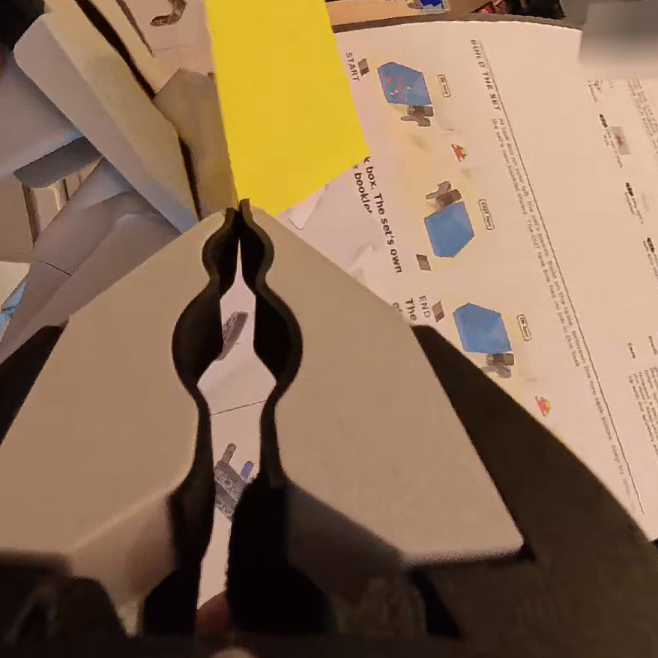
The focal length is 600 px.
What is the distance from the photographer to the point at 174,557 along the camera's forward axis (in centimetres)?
7.4

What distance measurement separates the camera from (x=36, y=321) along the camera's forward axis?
0.569 ft

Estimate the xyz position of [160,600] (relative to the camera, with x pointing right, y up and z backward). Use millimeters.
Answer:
(-69, -106, -246)

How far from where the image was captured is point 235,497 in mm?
261

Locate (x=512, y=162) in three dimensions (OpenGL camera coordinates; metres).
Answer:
(0.095, 0.092, -0.332)

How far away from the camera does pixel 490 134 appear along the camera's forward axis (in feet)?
1.078

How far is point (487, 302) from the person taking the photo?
31.3 cm

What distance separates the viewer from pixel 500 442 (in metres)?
0.082

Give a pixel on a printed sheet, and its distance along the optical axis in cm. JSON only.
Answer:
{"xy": [572, 251], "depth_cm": 34.1}

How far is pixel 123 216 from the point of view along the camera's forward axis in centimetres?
16.6

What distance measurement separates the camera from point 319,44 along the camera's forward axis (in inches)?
6.25
